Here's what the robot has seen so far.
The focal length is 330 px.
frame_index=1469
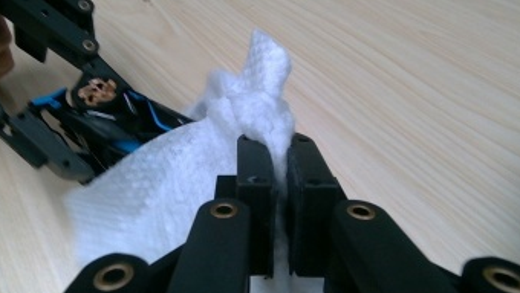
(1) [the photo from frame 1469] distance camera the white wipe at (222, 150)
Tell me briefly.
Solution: Around 110 mm.
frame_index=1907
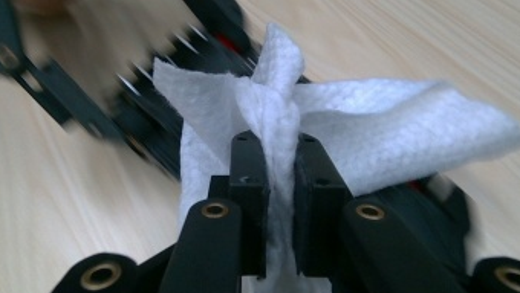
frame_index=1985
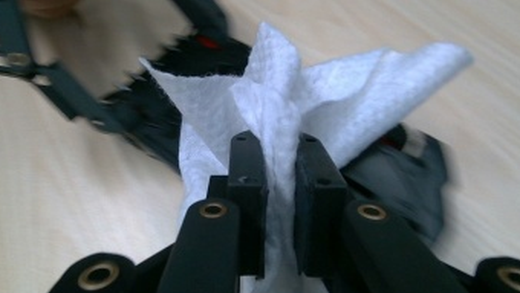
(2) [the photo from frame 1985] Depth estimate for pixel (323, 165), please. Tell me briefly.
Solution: 80 mm or so.
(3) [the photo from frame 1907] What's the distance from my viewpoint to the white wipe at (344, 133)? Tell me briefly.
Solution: The camera is 103 mm from the white wipe at (344, 133).
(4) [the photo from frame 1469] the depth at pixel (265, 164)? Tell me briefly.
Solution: It's 84 mm away.
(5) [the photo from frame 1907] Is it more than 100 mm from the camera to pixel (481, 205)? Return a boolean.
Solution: True
